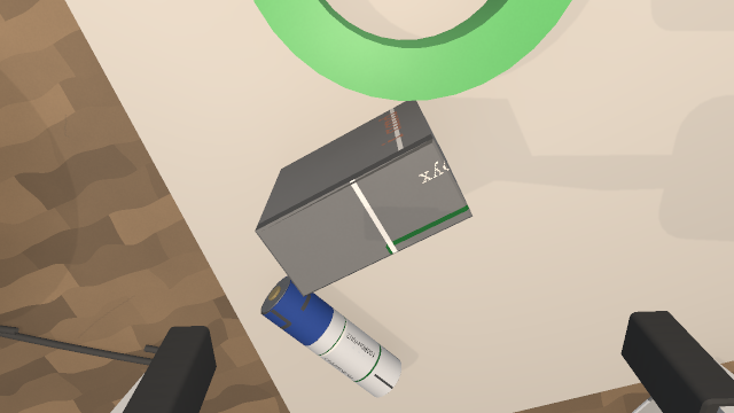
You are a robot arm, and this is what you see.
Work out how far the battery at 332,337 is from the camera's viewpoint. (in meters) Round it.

0.21 metres.

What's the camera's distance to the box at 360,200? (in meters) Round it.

0.14 metres.

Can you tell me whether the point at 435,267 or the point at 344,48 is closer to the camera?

The point at 344,48.

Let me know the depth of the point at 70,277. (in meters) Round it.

0.22 metres.

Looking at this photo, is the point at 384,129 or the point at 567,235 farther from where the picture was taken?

The point at 567,235.

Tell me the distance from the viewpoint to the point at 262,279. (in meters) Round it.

0.22 metres.

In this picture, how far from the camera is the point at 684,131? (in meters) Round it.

0.19 metres.

